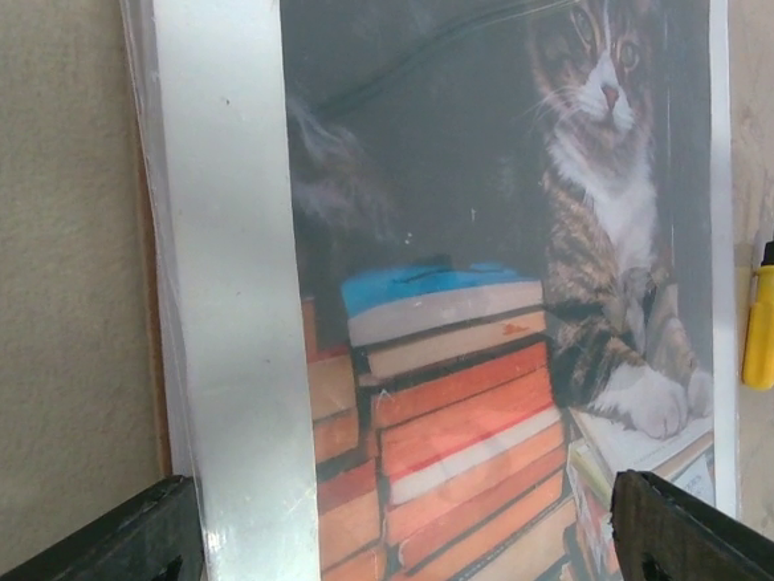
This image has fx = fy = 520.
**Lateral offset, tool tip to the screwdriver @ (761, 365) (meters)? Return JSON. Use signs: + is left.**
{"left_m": -0.230}

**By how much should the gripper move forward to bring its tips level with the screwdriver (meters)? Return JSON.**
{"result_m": 0.219}

